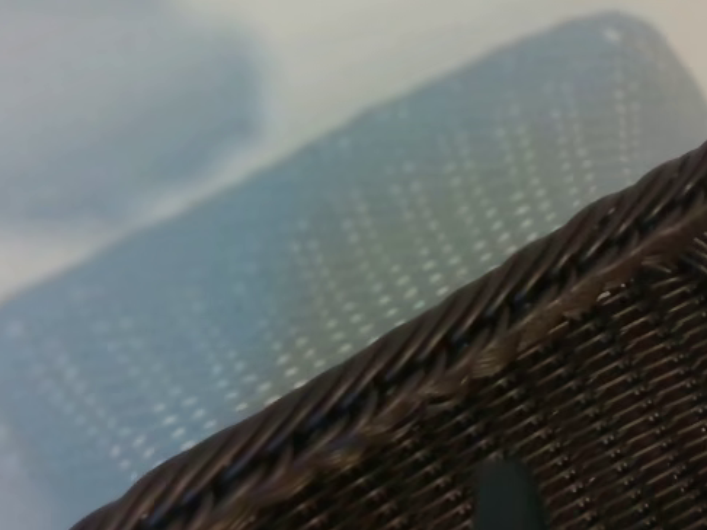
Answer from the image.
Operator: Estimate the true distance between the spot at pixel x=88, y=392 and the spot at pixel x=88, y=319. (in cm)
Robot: 2.6 centimeters.
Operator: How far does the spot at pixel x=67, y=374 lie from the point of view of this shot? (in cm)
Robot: 27.8 centimeters.
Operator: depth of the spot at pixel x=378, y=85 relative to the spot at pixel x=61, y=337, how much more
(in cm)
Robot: 4.5 centimeters.
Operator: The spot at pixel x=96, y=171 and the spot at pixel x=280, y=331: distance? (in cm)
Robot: 9.2 centimeters.
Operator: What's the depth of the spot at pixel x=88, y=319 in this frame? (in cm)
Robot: 28.2 centimeters.
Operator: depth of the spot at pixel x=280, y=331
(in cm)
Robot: 30.3 centimeters.
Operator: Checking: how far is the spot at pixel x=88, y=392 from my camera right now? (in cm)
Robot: 27.9 centimeters.
